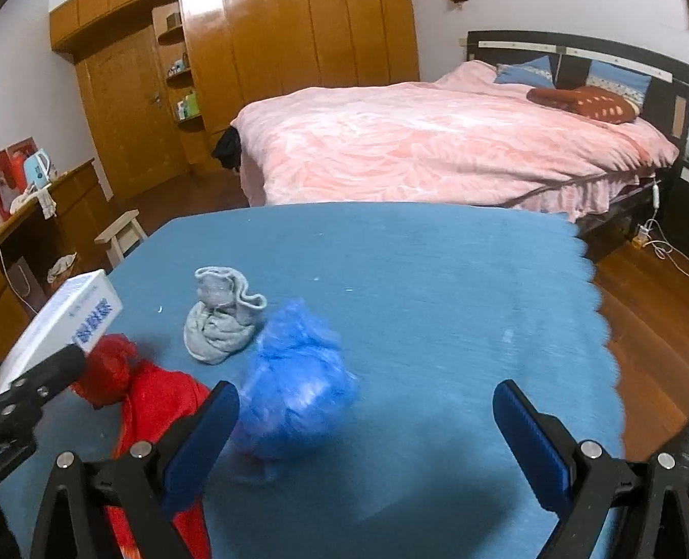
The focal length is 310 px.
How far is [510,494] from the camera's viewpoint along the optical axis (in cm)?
11.1

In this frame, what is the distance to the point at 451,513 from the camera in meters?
0.112

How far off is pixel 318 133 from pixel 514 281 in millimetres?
482

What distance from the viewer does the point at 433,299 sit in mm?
230

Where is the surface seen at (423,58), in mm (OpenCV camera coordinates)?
(789, -2406, 2678)

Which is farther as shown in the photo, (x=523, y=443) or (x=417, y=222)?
(x=417, y=222)

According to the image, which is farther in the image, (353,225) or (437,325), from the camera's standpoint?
(353,225)

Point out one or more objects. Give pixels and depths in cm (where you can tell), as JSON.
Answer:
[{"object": "crumpled blue bag", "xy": [294, 378], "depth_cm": 15.4}, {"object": "grey sock", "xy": [220, 322], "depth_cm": 20.2}, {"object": "pink bed", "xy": [442, 138], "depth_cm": 55.2}, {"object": "box", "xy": [60, 322]}]

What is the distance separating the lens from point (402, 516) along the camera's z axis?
4.57 inches

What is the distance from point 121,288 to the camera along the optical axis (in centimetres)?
33.1

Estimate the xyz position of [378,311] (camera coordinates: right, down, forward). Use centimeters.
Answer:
(2.5, 2.3, 22.9)

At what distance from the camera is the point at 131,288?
325mm

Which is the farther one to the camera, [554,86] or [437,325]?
[554,86]

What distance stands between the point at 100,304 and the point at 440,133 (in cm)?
62.2

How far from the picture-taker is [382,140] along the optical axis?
0.546 m

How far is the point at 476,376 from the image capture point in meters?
0.171

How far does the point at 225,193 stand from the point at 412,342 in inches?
88.80

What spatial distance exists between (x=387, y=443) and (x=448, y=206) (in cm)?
28.0
